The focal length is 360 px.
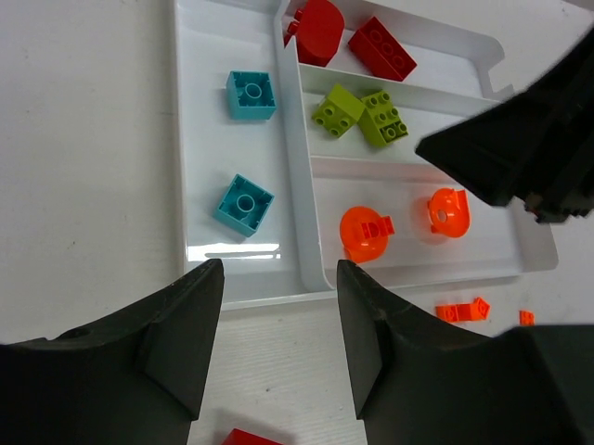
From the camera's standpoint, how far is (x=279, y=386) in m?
0.258

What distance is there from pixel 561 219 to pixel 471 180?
5.4 centimetres

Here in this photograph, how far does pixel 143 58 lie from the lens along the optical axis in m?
0.275

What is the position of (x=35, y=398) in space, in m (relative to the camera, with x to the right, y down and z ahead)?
(-0.034, 0.022, 0.047)

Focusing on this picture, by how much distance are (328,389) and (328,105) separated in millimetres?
222

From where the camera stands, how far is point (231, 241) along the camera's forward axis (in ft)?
0.874

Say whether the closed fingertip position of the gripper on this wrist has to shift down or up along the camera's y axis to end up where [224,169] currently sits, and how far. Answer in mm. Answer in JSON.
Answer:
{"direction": "up", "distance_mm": 61}

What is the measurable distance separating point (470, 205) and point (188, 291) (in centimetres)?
34.0

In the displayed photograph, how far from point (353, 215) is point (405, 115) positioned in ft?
0.435

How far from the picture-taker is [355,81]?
12.39 inches

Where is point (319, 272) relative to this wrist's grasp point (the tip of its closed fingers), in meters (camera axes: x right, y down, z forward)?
(0.020, 0.014, 0.100)

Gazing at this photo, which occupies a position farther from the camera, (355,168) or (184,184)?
(355,168)

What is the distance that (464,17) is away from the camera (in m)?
0.451

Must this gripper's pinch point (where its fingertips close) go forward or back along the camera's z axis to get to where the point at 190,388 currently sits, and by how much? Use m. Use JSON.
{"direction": "back", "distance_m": 0.046}

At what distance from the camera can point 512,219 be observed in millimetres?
391

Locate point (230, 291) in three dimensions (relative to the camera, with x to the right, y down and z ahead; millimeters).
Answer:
(-48, 45, 258)

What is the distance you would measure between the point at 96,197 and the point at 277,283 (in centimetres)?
13.7

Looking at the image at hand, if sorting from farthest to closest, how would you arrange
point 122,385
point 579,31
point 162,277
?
point 579,31 > point 162,277 > point 122,385

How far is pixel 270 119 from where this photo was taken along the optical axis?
0.993ft

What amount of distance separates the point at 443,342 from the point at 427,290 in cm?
28.0

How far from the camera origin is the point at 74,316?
22.0cm

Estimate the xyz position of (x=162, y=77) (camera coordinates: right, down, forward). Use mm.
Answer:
(-105, -116, 278)

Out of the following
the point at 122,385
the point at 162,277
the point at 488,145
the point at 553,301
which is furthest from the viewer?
the point at 553,301

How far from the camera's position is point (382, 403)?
3.08 inches

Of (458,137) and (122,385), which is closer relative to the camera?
(122,385)

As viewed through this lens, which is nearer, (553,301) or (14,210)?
(14,210)

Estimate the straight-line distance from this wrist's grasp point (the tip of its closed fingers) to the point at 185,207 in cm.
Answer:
11.5
